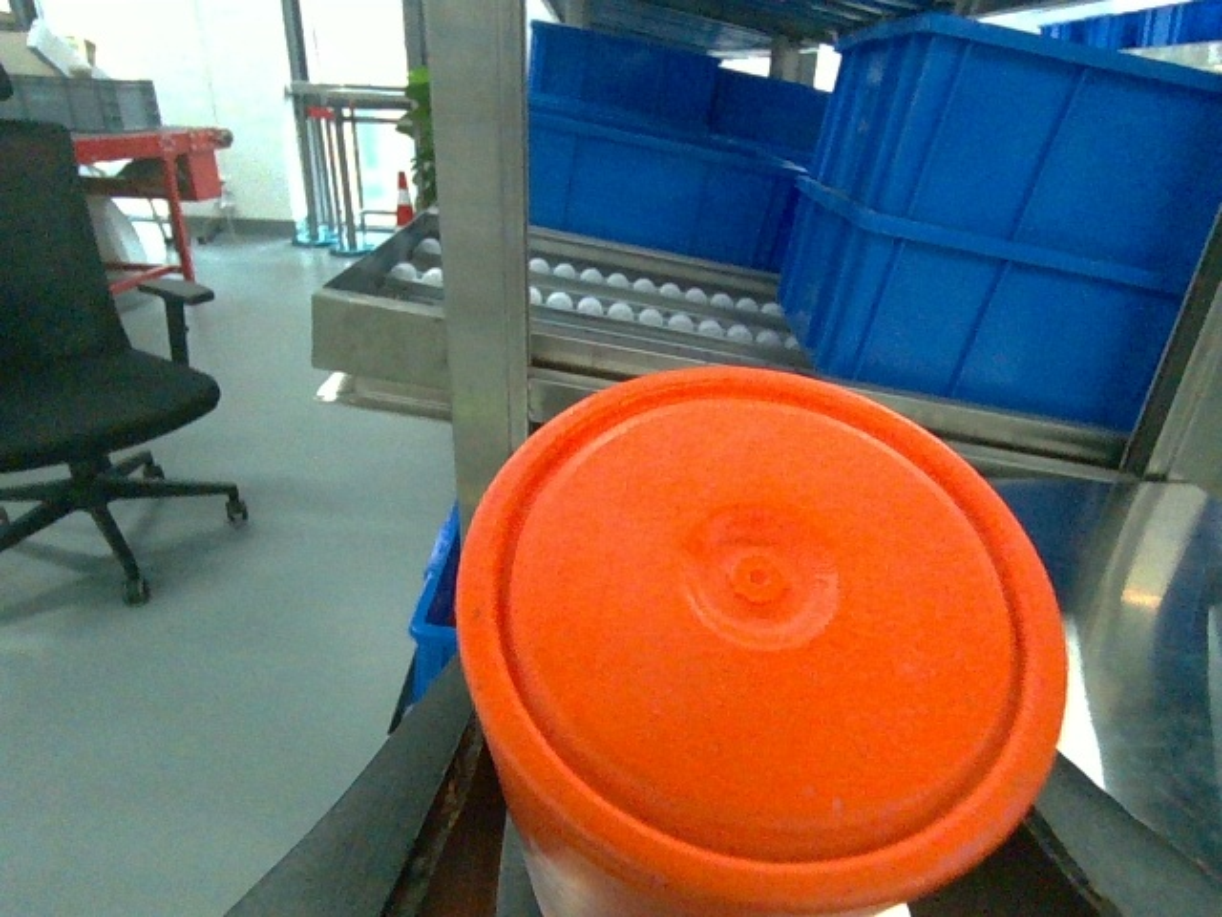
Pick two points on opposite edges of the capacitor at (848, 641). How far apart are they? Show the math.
Real size: about 5.1 cm
Opposite edges: (459, 641), (1062, 641)
Size in the image = 1062 - 459 = 603 px
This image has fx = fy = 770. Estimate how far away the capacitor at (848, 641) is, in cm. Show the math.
Depth = focal length * real size / size in the image = 770 * 5.1 / 603 = 6.5 cm
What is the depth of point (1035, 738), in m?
0.062
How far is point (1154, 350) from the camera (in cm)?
72.8
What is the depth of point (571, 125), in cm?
105.8
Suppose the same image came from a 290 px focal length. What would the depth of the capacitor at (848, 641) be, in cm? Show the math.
Depth = focal length * real size / size in the image = 290 * 5.1 / 603 = 2.5 cm
